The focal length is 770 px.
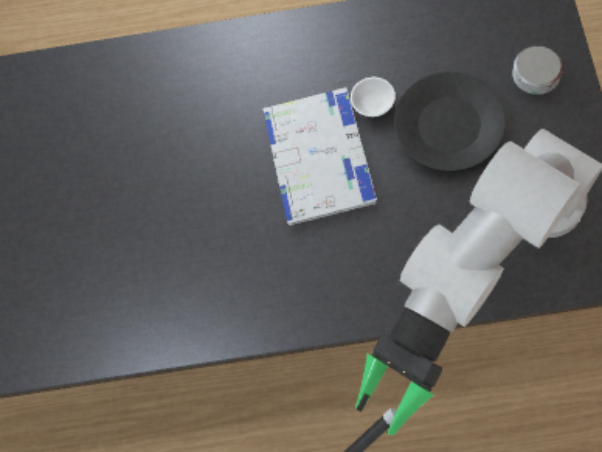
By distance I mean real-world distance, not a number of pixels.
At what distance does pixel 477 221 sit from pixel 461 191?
301 mm

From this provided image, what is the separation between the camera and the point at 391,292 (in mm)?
1257

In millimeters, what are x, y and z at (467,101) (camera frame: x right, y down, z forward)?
(299, -222, 1345)

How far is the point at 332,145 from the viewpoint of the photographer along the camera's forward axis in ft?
4.426

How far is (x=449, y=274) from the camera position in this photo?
3.350ft

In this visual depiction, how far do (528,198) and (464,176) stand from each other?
1.188 ft

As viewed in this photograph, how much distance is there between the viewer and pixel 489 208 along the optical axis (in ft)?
3.231

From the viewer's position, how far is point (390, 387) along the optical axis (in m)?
1.806

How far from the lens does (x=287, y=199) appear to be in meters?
1.328

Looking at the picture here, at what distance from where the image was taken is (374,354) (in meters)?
1.105

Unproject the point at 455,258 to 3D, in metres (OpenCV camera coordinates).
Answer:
(0.208, 0.044, 1.022)

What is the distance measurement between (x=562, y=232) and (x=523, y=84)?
27.9cm

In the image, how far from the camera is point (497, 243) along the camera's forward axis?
0.992 meters

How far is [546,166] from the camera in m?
0.966

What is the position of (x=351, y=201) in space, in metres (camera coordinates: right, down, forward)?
(0.087, -0.043, 1.308)
